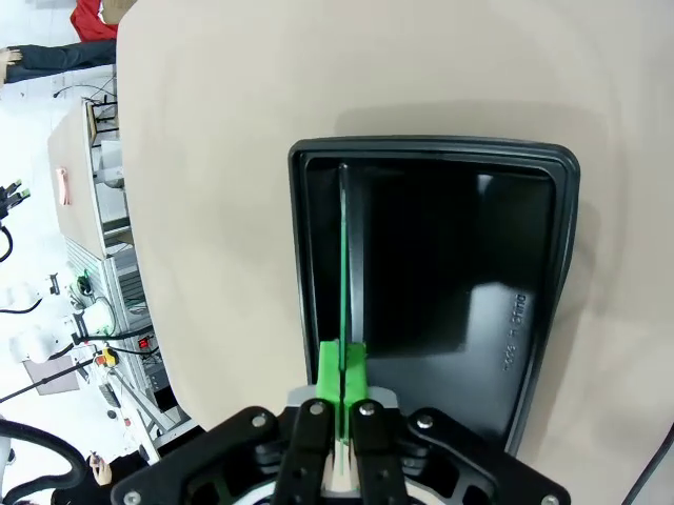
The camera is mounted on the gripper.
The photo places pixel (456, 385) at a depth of 0.20 m.
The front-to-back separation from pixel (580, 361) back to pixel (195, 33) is 0.12 m.
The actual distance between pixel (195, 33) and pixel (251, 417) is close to 0.31 m.
